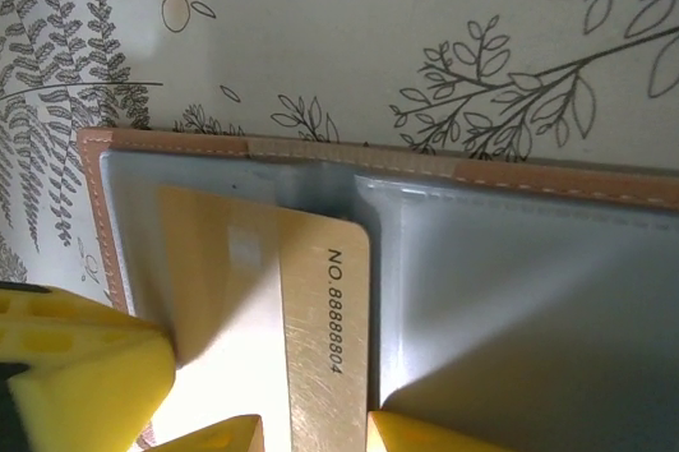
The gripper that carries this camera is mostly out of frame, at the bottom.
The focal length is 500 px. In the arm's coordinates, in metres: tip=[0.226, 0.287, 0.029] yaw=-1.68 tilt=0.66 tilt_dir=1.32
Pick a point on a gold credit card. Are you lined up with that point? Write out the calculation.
Gold credit card: pixel (326, 350)
Going straight down, the gripper lands at: (343, 411)
Gap right in the picture: about -0.004 m
Gap up in the picture: about 0.013 m
Picture right, in the arm's axes = (cos(yaw), sin(yaw)) = (cos(-1.68), sin(-1.68)) = (-0.109, -0.994)
Picture up, in the arm's axes = (-sin(yaw), cos(yaw)) = (0.994, -0.109)
Move = gap right * picture right + gap up * picture up = -0.004 * (-0.109, -0.994) + 0.013 * (0.994, -0.109) = (0.013, 0.003) m
Goal = tip + move = (0.226, 0.287) + (0.013, 0.003) = (0.239, 0.290) m
Length of the move = sqrt(0.013^2 + 0.003^2) = 0.013 m
Lined up (within 0.02 m)? 0.013 < 0.02, so yes
